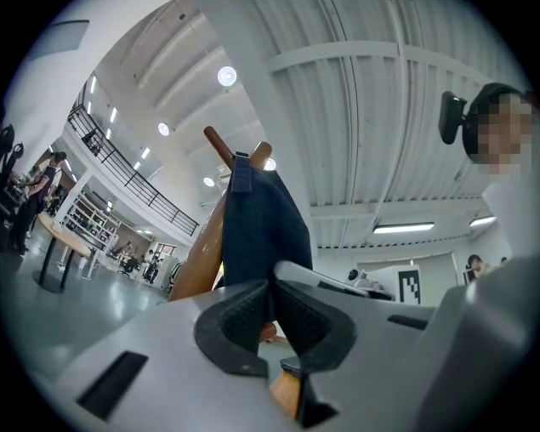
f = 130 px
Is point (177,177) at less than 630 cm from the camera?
yes
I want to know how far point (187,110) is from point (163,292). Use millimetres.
around 6011 mm
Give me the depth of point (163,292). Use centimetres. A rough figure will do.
around 322 cm
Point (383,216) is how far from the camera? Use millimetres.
around 1828 mm
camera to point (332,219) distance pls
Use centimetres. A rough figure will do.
around 238 cm
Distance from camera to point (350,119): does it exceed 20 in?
yes
